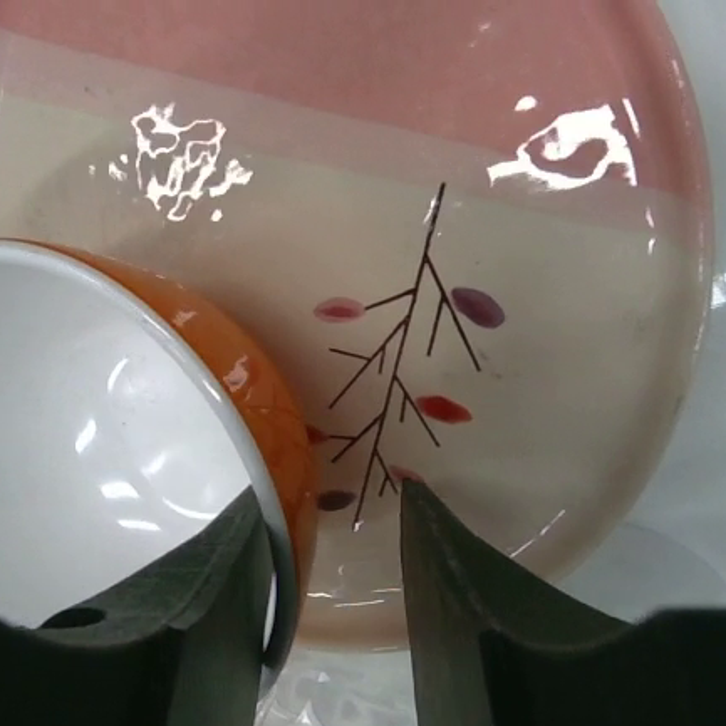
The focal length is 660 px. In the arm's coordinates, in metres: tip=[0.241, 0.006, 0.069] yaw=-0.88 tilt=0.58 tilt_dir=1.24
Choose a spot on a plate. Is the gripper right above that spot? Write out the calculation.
Plate: pixel (446, 202)
Going straight down, the gripper lands at: (338, 494)
Gap right in the picture ~ 0.016 m
Gap up in the picture ~ 0.062 m
Picture right, in the arm's axes = (cos(yaw), sin(yaw)) = (cos(-0.88), sin(-0.88)) = (0.637, -0.771)
Picture up, in the arm's axes = (-sin(yaw), cos(yaw)) = (0.771, 0.637)
Move = gap right * picture right + gap up * picture up = 0.016 * (0.637, -0.771) + 0.062 * (0.771, 0.637) = (0.058, 0.027) m
Target = tip + move = (0.241, 0.006) + (0.058, 0.027) = (0.299, 0.033) m
Length of the move = sqrt(0.058**2 + 0.027**2) = 0.064 m
Lined up (within 0.02 m)? 0.064 >= 0.02, so no
